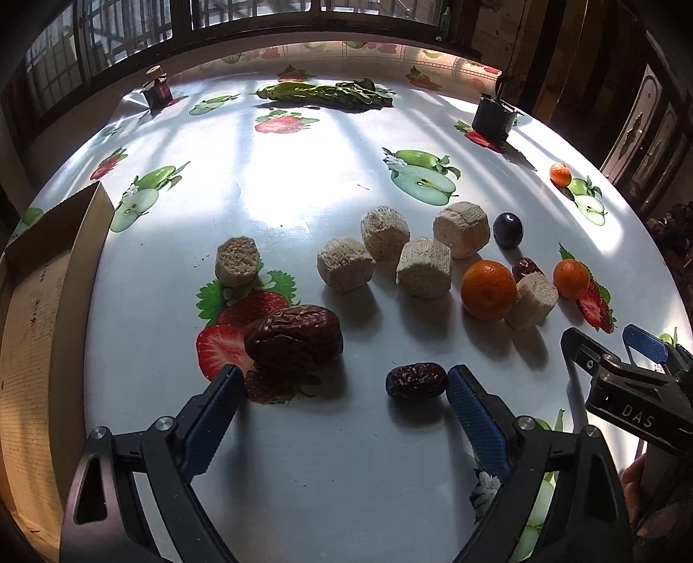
[INFO] nearest to cam (the tangerine near <489, 290>|the small dark bottle near <164, 98>): The tangerine
